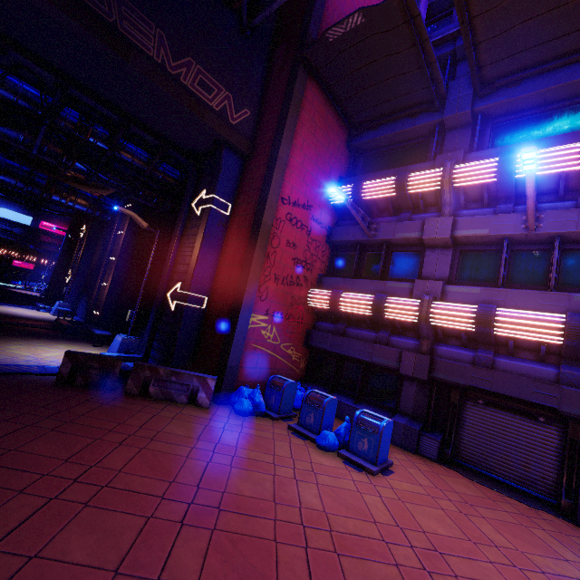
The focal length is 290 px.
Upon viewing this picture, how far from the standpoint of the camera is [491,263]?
940cm

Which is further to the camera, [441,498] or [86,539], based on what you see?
[441,498]

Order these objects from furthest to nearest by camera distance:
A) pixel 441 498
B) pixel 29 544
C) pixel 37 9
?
1. pixel 37 9
2. pixel 441 498
3. pixel 29 544

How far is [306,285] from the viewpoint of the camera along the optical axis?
40.4 feet

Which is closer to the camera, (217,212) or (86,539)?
(86,539)

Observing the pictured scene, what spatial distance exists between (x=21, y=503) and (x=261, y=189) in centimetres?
956

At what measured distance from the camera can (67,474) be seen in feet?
14.7

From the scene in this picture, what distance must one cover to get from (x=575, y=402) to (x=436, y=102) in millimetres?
10449

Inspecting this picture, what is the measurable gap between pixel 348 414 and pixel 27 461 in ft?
29.1

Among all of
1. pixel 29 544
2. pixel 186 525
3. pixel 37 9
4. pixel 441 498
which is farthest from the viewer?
pixel 37 9

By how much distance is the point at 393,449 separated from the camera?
8875mm

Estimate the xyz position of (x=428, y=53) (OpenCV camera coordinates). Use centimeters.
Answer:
(456, -780, 958)

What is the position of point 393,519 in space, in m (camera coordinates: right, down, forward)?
(1.86, 4.12, 5.21)

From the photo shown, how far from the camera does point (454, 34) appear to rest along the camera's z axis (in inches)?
434

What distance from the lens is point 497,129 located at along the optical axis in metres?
10.2

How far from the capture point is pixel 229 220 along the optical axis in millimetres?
11688

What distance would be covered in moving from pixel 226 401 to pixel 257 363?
5.64 ft

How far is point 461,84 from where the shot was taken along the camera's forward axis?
34.7ft

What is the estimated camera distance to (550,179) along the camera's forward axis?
829 centimetres

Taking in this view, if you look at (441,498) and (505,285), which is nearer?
(441,498)

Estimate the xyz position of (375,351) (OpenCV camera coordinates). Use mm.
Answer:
(3092, 2208, 10469)

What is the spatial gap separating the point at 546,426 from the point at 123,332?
17666 millimetres

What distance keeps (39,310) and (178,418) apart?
20.3m
